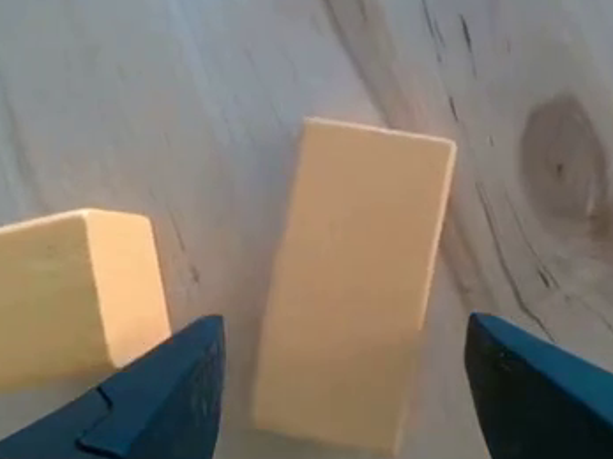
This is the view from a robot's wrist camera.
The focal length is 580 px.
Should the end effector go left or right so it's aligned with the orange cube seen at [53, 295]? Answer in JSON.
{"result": "left"}
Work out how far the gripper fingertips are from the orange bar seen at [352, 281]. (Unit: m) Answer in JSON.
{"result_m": 0.016}
